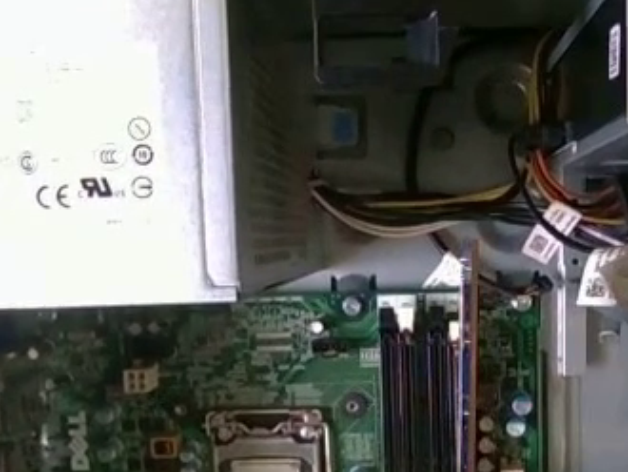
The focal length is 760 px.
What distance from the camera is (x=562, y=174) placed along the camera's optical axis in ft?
0.880

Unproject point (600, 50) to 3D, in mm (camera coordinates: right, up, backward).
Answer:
(76, 49, -195)

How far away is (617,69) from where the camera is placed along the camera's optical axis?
0.582 feet

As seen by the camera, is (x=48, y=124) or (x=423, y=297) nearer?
(x=48, y=124)

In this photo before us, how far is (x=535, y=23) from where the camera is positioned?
0.952 feet

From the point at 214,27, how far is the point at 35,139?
0.163ft

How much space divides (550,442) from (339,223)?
135 mm

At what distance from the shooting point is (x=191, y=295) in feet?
0.602

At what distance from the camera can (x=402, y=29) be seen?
0.183 metres

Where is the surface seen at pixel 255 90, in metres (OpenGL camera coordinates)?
(-0.015, 0.038, -0.209)

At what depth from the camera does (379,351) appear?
0.314 metres

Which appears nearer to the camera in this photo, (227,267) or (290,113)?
(227,267)

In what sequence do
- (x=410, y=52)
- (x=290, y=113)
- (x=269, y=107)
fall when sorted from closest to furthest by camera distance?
(x=410, y=52) < (x=269, y=107) < (x=290, y=113)

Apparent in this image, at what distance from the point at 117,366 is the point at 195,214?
0.174 meters

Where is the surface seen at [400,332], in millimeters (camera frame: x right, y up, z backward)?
(36, -40, -309)

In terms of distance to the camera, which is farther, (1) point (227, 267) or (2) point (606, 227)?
(2) point (606, 227)

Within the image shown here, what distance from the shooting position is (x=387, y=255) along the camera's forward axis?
1.074 ft

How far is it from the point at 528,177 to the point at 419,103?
60mm

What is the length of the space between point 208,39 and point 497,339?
18.8 cm

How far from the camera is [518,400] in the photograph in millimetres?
304

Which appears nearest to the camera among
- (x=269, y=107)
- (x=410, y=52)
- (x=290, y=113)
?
(x=410, y=52)

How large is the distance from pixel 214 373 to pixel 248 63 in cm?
16.7

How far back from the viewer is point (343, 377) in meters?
0.322
